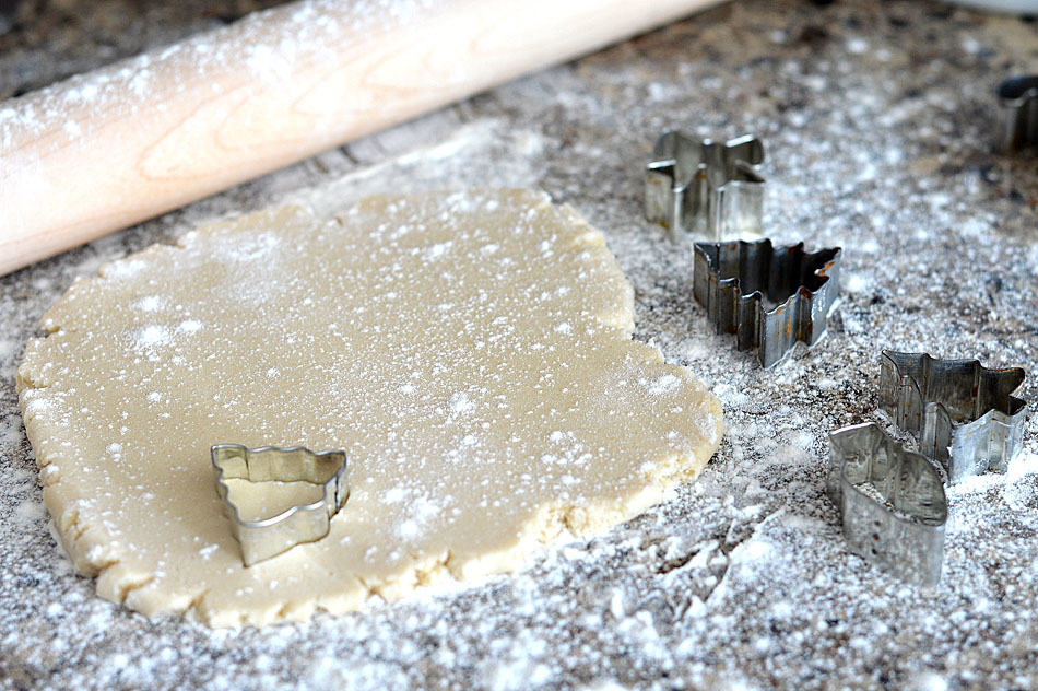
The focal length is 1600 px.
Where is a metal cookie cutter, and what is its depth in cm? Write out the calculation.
Pixel: (898, 507)
Edges: (846, 429), (933, 584)
Size in the image = √((933 - 846)² + (584 - 429)²) = 178 px
True size ≈ 4.6 cm
Depth = focal length · true size / size in the image = 1600 · 4.6 / 178 = 41.3 cm
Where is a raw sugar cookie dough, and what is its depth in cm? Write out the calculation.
Pixel: (368, 376)
Edges: (30, 436), (685, 371)
Size in the image = √((685 - 30)² + (436 - 371)²) = 658 px
True size ≈ 18.4 cm
Depth = focal length · true size / size in the image = 1600 · 18.4 / 658 = 44.7 cm
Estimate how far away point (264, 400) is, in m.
0.45
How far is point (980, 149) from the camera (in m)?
0.57
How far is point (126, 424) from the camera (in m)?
0.44
